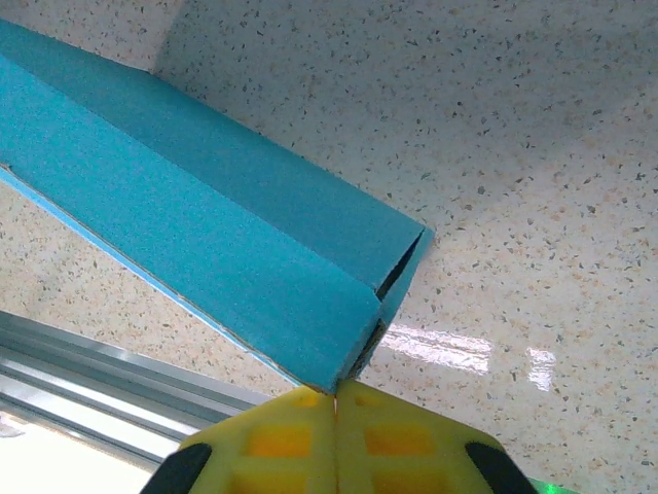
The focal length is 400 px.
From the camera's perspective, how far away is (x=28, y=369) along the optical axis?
13.62 inches

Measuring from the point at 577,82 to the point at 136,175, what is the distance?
188mm

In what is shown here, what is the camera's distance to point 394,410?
74 millimetres

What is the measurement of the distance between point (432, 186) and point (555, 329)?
0.315 feet

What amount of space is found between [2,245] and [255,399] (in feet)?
0.820

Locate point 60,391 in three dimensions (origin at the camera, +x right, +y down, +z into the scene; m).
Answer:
(-0.231, 0.120, 0.341)

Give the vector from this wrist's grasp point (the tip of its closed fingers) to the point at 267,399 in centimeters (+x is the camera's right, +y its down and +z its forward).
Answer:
(-4.4, 6.6, 17.9)

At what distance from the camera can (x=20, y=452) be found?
37.0 centimetres

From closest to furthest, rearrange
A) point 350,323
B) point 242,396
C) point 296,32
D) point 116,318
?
1. point 350,323
2. point 296,32
3. point 242,396
4. point 116,318

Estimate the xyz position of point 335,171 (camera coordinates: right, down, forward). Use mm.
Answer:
(3, -44, 225)

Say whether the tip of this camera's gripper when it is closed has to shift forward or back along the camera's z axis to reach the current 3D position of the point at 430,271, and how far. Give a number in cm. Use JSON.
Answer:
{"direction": "forward", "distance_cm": 12.5}

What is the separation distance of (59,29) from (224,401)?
0.278 m

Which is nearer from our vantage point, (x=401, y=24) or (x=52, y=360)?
(x=401, y=24)

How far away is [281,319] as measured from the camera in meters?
0.096

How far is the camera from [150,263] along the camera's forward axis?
103 millimetres

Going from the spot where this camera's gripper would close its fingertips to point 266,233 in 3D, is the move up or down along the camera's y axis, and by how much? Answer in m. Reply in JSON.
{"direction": "up", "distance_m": 0.039}

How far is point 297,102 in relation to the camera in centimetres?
22.4

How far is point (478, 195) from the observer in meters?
0.203

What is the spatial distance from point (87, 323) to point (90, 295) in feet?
0.082

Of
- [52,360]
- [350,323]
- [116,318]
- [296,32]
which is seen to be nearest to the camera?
[350,323]

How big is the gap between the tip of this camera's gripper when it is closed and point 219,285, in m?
0.040

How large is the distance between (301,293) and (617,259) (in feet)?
0.553

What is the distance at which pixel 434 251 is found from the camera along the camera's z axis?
216 mm

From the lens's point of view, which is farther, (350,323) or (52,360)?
(52,360)

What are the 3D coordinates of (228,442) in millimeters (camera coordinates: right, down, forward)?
(-16, 30, 64)

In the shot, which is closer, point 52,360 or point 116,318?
point 116,318

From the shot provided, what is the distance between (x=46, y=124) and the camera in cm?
11.6
